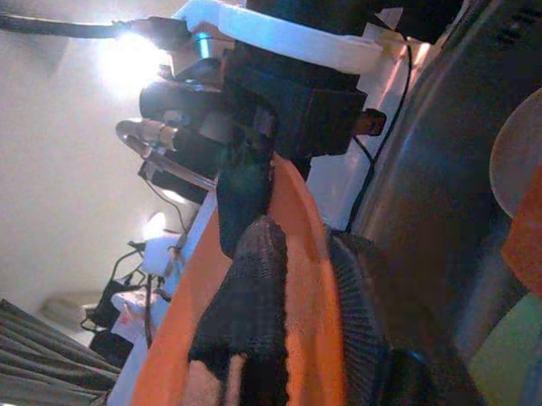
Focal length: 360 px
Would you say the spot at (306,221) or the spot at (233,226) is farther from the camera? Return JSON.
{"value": "spot at (233,226)"}
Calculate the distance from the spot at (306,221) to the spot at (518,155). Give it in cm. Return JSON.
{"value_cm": 40.3}
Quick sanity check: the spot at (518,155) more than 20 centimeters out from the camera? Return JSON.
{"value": true}
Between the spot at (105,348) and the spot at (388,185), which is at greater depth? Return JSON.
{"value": "spot at (105,348)"}
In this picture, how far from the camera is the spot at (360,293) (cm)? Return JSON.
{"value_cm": 6.8}
